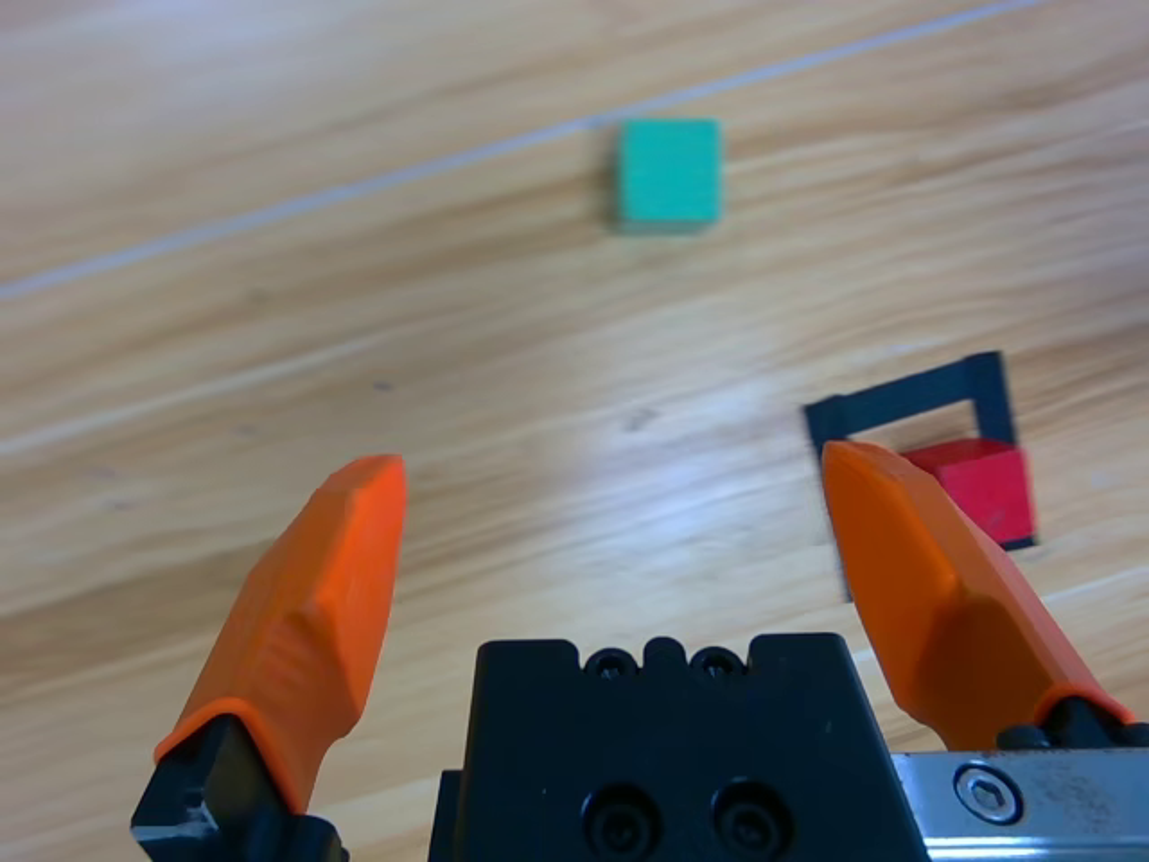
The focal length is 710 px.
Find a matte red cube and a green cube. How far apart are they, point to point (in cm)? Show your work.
Matte red cube: at (982, 474), depth ≈ 30.4 cm
Green cube: at (668, 157), depth ≈ 28.4 cm
Gap across the image ≈ 19.0 cm
Depth gap = 30.4 - 28.4 = 2.0 cm
Straight-line distance = sqrt(gap across the image^2 + depth gap^2) = sqrt(19.0^2 + 2.0^2) = 19.1 cm
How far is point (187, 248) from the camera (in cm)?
31.8
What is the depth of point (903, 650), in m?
0.11
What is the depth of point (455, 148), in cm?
31.8
